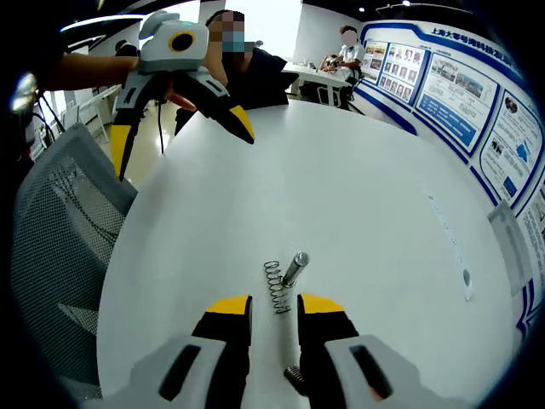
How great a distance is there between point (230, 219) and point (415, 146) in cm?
75.5

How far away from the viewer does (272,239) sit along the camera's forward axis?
0.203 m

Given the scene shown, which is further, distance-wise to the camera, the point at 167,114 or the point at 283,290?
the point at 167,114

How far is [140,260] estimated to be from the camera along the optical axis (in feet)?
0.522

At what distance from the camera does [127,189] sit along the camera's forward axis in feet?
0.679

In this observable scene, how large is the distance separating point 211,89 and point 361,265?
0.272 m

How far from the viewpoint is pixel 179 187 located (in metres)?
0.237

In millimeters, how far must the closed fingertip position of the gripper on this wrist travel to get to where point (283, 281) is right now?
43

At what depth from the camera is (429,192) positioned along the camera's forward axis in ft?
1.086

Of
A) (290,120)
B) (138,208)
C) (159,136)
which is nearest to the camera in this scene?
(138,208)

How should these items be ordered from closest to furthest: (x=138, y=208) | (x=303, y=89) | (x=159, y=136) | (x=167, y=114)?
(x=138, y=208) < (x=159, y=136) < (x=303, y=89) < (x=167, y=114)

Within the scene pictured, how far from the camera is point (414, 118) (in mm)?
1762

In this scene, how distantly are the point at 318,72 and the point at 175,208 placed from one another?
251.3cm

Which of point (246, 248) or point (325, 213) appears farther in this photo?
point (325, 213)

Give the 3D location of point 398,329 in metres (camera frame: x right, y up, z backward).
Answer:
(0.144, -0.139, -0.139)

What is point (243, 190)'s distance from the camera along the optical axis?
24.7 centimetres

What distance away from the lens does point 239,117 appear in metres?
0.175

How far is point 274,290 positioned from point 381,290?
129 mm

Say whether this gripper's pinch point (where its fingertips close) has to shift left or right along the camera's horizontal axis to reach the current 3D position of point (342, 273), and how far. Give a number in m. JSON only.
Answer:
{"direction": "right", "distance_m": 0.071}

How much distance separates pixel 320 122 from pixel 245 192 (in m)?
0.353

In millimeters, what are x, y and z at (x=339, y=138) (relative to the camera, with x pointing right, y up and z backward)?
(158, 181, -402)

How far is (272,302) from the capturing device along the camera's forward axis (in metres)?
0.157

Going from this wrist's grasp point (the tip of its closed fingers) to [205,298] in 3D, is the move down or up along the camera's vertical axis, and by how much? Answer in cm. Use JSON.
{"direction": "down", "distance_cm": 2.3}

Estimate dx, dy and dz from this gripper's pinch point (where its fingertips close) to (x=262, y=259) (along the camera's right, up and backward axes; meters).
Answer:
(-0.018, 0.011, -0.060)

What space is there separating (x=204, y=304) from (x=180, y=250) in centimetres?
6.7

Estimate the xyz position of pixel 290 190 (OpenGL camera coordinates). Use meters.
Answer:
(0.022, 0.030, -0.258)

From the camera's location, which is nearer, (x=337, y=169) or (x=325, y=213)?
(x=325, y=213)
